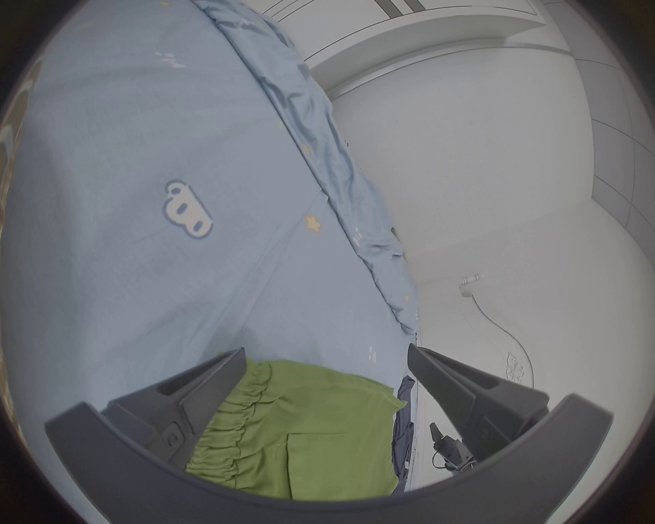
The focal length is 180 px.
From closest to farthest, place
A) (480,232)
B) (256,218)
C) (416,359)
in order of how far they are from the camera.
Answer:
(416,359)
(256,218)
(480,232)

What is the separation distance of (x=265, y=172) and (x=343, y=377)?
0.300 metres

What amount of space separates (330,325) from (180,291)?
0.657 ft

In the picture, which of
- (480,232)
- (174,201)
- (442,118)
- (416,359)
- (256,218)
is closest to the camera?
(416,359)

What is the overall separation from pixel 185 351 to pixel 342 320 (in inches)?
9.19

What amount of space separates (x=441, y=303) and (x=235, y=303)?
1327 mm

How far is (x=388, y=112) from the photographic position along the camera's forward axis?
956 millimetres

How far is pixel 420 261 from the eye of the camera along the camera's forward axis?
5.094 feet

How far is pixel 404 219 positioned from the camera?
1.451 m

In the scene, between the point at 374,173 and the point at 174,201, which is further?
the point at 374,173

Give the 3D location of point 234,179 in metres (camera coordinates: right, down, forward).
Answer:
(-0.100, -0.090, 0.167)

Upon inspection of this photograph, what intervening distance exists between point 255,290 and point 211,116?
0.211 m

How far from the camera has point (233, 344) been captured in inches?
4.83

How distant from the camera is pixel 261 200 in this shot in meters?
0.197

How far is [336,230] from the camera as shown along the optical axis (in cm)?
37.4

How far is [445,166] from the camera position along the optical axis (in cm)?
109.0

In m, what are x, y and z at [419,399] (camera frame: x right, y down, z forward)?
(0.495, 0.743, 0.737)

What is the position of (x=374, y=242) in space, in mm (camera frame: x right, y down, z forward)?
(128, -56, 472)

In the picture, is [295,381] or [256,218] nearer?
[295,381]

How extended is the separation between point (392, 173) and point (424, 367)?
1.443 metres

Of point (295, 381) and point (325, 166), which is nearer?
point (295, 381)

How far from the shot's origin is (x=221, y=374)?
0.205ft

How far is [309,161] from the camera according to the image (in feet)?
1.110
